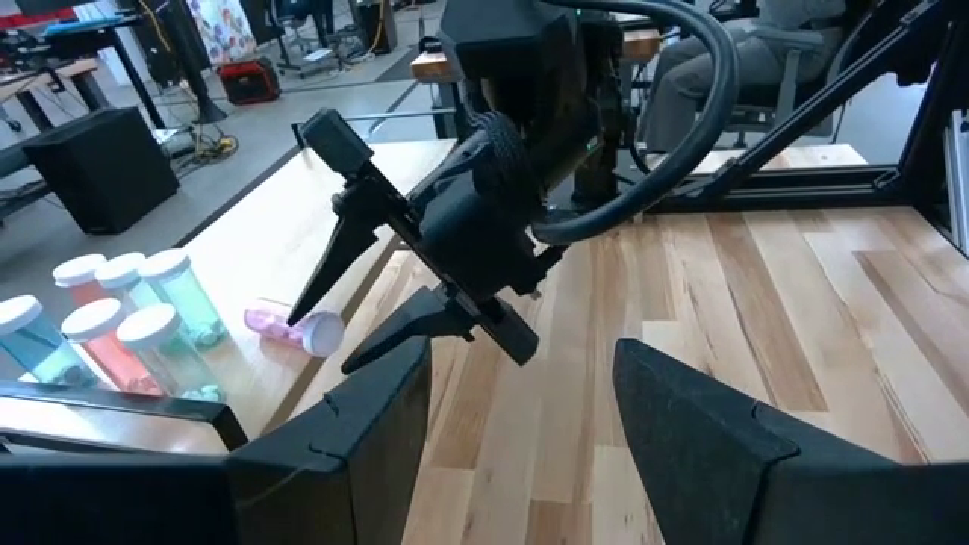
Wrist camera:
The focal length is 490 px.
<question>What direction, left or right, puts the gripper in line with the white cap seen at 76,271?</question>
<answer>Left!</answer>
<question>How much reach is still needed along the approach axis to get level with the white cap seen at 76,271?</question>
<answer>Something like 16.8 centimeters.</answer>
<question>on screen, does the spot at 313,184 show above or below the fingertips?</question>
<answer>In the image, the spot at 313,184 is above the fingertips.</answer>
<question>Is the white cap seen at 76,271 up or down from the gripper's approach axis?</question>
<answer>Shift down.</answer>
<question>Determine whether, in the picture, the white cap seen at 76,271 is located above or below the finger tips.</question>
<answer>In the picture, the white cap seen at 76,271 is above the finger tips.</answer>
